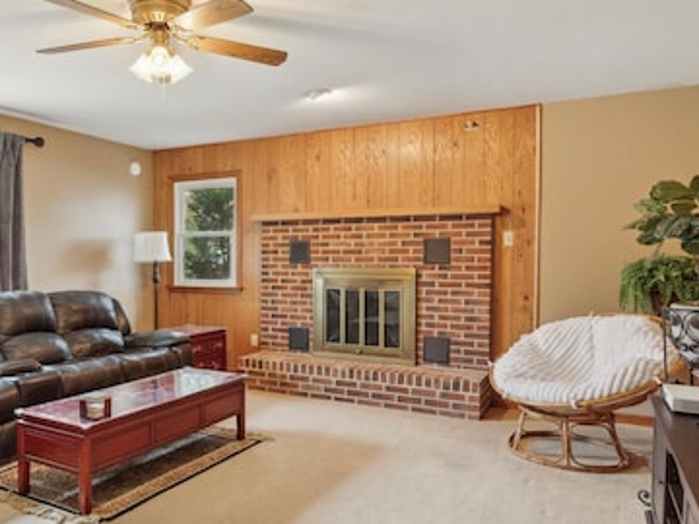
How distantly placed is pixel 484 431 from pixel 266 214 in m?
2.79

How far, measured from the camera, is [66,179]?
16.9ft

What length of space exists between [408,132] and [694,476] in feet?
12.8

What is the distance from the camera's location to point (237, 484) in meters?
3.07

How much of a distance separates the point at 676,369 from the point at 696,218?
94 centimetres

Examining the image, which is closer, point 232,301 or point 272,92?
point 272,92

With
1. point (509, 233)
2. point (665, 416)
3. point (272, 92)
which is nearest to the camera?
point (665, 416)

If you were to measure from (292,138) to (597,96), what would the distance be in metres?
2.61

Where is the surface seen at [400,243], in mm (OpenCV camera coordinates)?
(417, -168, 5283)

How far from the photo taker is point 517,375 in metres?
3.92

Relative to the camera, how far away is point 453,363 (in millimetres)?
5105

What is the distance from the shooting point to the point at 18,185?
4.56 m

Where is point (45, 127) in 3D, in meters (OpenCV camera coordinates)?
(-2.75, -1.22, 4.94)

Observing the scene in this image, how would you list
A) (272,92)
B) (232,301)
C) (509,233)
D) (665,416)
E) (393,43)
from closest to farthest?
1. (665,416)
2. (393,43)
3. (272,92)
4. (509,233)
5. (232,301)

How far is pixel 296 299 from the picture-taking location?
223 inches

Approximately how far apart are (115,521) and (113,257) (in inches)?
146

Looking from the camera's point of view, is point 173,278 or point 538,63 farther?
point 173,278

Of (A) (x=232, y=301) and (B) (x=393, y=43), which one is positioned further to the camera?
(A) (x=232, y=301)

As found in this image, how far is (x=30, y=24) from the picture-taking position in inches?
108

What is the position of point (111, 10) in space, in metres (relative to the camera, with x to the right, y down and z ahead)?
(-1.14, -1.20, 2.64)

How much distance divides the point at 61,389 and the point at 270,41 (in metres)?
2.49

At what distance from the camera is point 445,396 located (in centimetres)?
471

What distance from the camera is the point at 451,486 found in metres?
3.25
